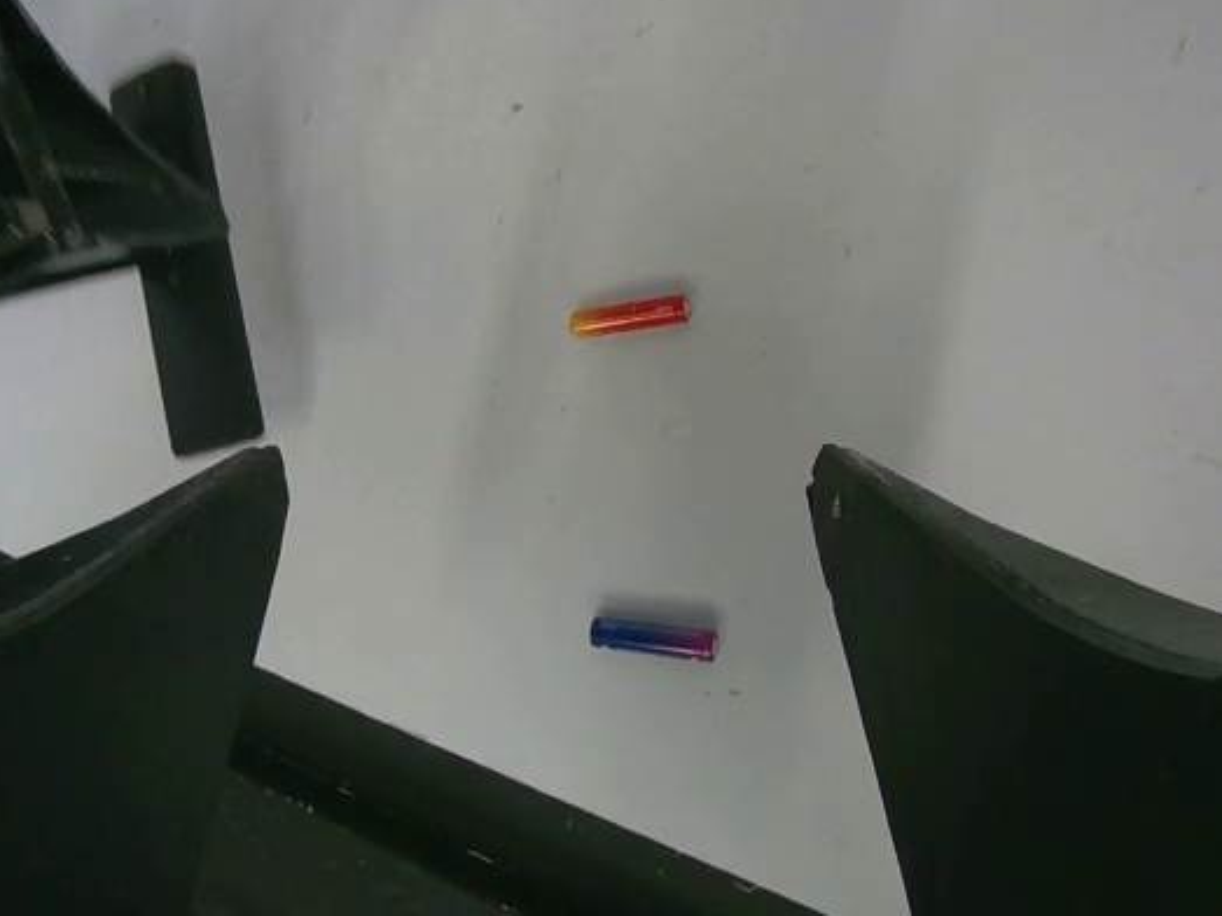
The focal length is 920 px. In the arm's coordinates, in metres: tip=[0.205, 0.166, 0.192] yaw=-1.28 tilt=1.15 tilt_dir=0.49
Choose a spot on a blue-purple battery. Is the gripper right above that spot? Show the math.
Blue-purple battery: pixel (613, 634)
Spot straight below the gripper: (763, 515)
Error right in the image ≈ -0.053 m
Error up in the image ≈ -0.040 m
Image right, in the arm's axes = (cos(yaw), sin(yaw)) = (cos(-1.28), sin(-1.28)) = (0.287, -0.958)
Image up, in the arm's axes = (-sin(yaw), cos(yaw)) = (0.958, 0.287)
Move = error right · image right + error up · image up = -0.053 · (0.287, -0.958) + (-0.040) · (0.958, 0.287) = (-0.054, 0.039) m
Goal = tip + move = (0.205, 0.166) + (-0.054, 0.039) = (0.151, 0.205) m
Length of the move = √((-0.054)² + 0.039²) = 0.067 m
Lined up (within 0.02 m)? 0.067 ≥ 0.02, so no
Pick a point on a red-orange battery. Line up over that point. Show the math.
Red-orange battery: pixel (664, 309)
Spot straight below the gripper: (763, 515)
Error right in the image ≈ -0.028 m
Error up in the image ≈ 0.072 m
Image right, in the arm's axes = (cos(yaw), sin(yaw)) = (cos(-1.28), sin(-1.28)) = (0.287, -0.958)
Image up, in the arm's axes = (-sin(yaw), cos(yaw)) = (0.958, 0.287)
Move = error right · image right + error up · image up = -0.028 · (0.287, -0.958) + 0.072 · (0.958, 0.287) = (0.061, 0.047) m
Goal = tip + move = (0.205, 0.166) + (0.061, 0.047) = (0.266, 0.213) m
Length of the move = √(0.061² + 0.047²) = 0.077 m
Lined up to begin with (within 0.02 m)? 0.077 ≥ 0.02, so no
